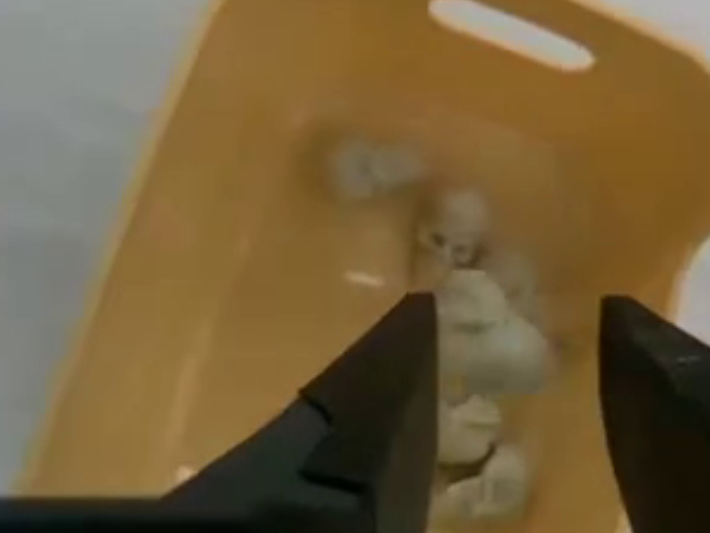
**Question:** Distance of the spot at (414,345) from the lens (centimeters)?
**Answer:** roughly 8.8 centimeters

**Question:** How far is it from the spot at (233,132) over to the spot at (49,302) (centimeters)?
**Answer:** roughly 5.7 centimeters

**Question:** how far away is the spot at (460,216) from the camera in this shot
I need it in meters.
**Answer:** roughly 0.178 meters

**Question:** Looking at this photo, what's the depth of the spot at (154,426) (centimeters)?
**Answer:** roughly 17.2 centimeters

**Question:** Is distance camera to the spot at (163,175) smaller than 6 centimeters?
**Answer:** no

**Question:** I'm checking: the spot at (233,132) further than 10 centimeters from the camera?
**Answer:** yes

